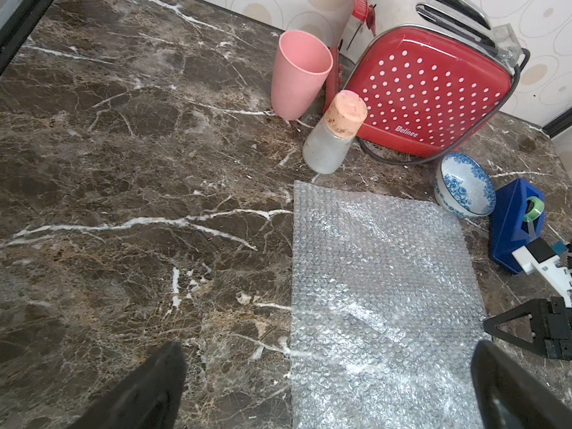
I need to move sideways to line up with the bubble wrap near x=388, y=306, and the move is 3 in to the right.
